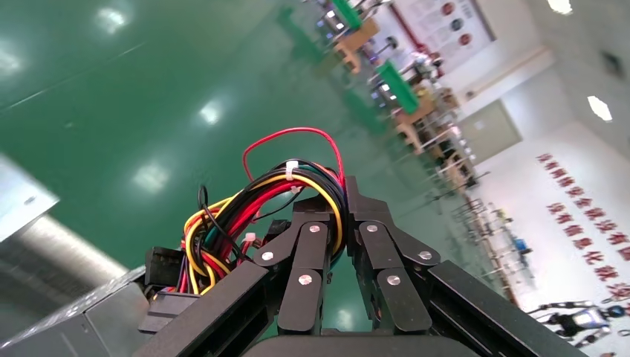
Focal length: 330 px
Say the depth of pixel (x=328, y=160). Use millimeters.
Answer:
Looks like 2836 mm.
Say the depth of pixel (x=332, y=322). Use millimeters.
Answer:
Looks like 1914 mm.
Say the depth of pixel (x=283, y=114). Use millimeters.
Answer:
Looks like 2702 mm.
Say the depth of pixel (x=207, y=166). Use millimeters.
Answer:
Looks like 1737 mm.
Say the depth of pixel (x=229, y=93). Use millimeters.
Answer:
Looks like 2228 mm.
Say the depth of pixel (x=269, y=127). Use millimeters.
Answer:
Looks like 2410 mm.
